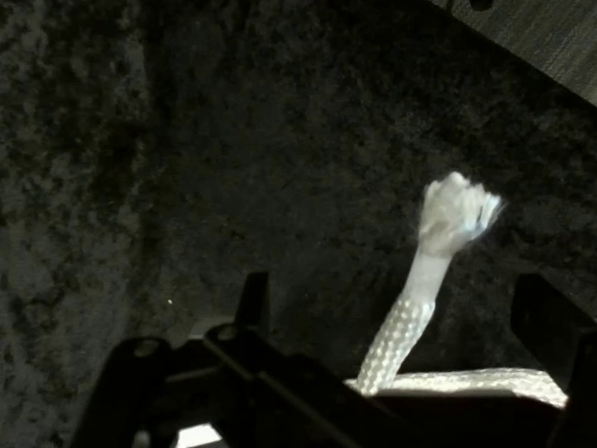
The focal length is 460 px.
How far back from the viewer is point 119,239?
223 mm

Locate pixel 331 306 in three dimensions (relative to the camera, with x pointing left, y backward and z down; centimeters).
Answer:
(-1.5, -21.5, 3.9)

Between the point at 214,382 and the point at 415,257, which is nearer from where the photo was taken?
the point at 214,382

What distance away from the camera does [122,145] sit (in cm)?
22.4

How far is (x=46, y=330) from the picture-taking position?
22.4cm

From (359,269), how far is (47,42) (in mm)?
189

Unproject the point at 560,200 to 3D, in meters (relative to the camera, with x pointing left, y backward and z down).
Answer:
(-0.122, -0.210, -0.011)

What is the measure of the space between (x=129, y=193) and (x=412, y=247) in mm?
139

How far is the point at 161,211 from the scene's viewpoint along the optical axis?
22.2 cm

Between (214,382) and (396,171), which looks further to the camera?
(396,171)

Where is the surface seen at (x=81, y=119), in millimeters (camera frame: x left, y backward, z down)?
(106, -226, -51)

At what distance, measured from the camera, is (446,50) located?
21.6cm

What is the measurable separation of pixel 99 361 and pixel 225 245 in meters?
0.083

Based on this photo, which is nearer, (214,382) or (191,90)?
(214,382)

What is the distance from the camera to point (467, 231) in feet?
0.693

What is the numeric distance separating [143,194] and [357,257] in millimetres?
108

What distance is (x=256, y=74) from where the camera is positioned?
22.1cm

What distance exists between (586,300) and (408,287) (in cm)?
8.2

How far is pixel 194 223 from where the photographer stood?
0.221 metres

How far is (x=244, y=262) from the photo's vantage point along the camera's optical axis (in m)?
0.219

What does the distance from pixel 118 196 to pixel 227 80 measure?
0.077m
